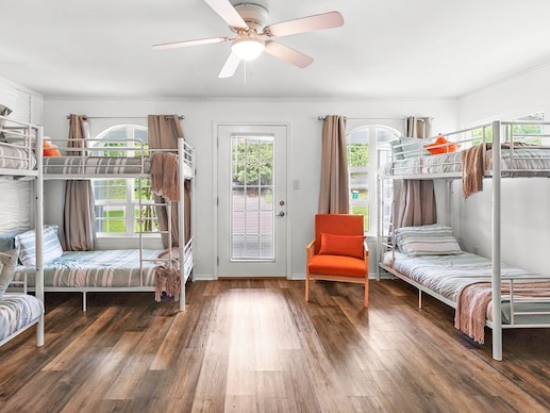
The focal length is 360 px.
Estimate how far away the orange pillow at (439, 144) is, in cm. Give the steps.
Edge pixels: (424, 147), (458, 147)
Real size ≈ 36.7 cm
Apparent size = 458 - 424 = 34 px
Distance = focal length · real size / apparent size = 360 · 36.7 / 34 = 388.6 cm
